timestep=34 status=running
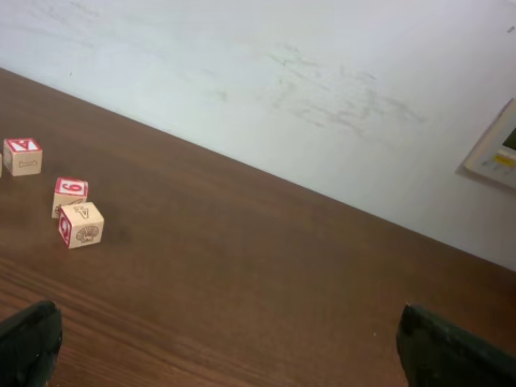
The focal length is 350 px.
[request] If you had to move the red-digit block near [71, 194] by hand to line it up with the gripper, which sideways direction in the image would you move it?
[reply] right
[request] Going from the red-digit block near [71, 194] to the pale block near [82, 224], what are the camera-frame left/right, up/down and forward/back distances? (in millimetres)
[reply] right: 23 millimeters, down: 28 millimeters, back: 28 millimeters
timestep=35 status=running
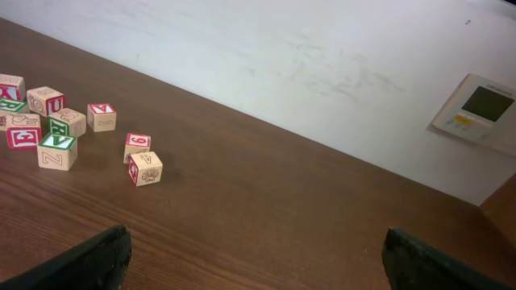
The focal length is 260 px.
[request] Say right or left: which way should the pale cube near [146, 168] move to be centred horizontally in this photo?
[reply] right
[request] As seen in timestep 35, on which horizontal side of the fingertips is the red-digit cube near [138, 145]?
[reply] left
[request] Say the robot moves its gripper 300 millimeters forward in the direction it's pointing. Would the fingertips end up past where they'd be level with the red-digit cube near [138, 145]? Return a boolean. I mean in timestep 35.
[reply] true
